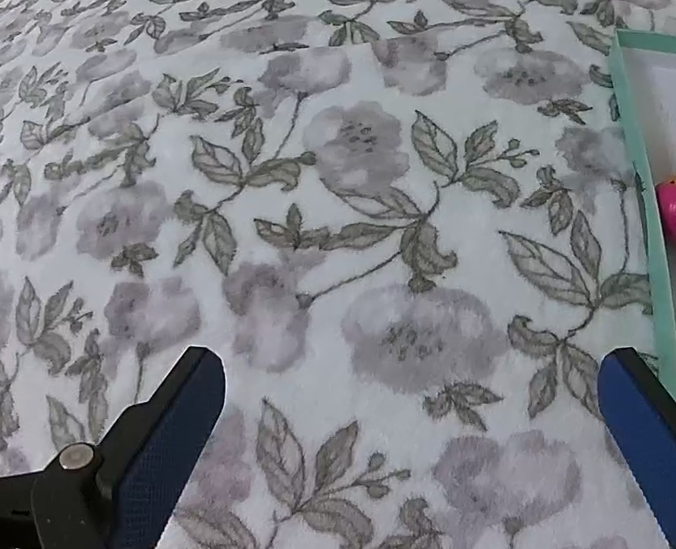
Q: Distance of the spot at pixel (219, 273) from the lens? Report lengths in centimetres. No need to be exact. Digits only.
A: 28
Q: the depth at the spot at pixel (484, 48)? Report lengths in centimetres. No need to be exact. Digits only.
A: 32
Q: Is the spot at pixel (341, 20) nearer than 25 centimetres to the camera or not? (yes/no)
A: No.
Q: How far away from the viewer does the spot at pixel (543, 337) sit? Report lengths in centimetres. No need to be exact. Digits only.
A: 23
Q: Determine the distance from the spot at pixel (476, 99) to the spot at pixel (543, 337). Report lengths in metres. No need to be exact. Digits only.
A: 0.16
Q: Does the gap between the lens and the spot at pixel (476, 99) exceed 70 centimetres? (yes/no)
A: No.
